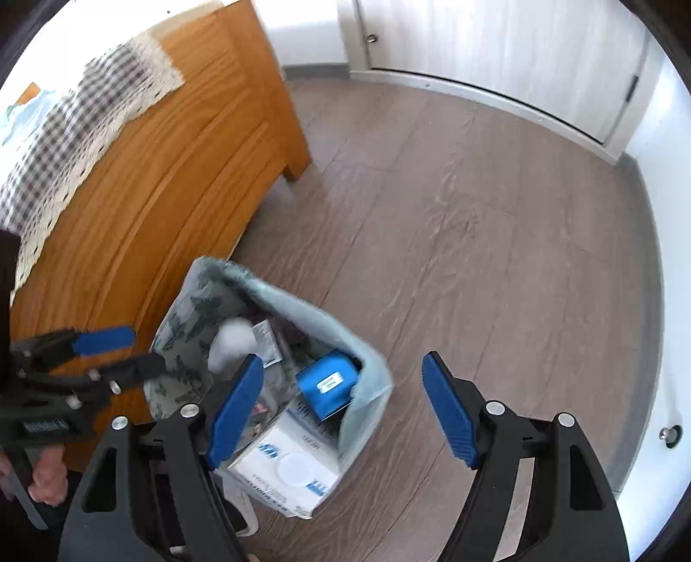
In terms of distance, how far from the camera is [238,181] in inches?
15.84

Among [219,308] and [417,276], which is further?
[417,276]

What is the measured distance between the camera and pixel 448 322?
1.342ft

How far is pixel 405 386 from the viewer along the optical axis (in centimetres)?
38.9

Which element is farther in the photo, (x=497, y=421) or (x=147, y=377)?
(x=147, y=377)

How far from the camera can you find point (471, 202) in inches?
18.56

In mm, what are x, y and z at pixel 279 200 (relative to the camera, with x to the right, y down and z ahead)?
(-143, -190, 556)

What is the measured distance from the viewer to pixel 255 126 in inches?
14.85

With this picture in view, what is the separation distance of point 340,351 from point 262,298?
102 millimetres

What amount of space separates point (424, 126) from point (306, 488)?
2.401 ft

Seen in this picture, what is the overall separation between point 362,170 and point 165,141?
16.07 inches

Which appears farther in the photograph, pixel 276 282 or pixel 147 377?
pixel 276 282

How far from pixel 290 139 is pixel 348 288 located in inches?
12.88

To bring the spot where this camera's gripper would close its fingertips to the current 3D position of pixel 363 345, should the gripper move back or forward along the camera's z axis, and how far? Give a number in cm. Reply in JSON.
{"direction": "forward", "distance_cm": 9.3}

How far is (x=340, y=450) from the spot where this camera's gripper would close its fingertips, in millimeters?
161

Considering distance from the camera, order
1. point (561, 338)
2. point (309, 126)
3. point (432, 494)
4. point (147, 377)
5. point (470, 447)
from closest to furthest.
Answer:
point (470, 447) < point (147, 377) < point (432, 494) < point (561, 338) < point (309, 126)

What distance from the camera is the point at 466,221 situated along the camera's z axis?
46.1 cm

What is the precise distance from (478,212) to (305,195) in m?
0.36

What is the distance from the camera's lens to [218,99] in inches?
11.01

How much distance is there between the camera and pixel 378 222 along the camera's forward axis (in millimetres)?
492

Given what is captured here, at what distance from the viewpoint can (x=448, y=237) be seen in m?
0.46

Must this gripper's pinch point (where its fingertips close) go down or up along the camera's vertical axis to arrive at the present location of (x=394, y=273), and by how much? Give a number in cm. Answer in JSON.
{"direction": "up", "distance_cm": 5.9}

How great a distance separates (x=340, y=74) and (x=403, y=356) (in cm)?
89.4

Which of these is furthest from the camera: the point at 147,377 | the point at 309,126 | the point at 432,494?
the point at 309,126

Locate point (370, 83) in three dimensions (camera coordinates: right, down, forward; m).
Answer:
(0.086, -0.656, 0.675)

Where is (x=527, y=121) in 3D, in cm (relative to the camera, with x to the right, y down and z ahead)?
(54.0, -48.4, 52.5)

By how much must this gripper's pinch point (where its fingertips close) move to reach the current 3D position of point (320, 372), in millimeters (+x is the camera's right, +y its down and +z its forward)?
(-26, 54, 143)
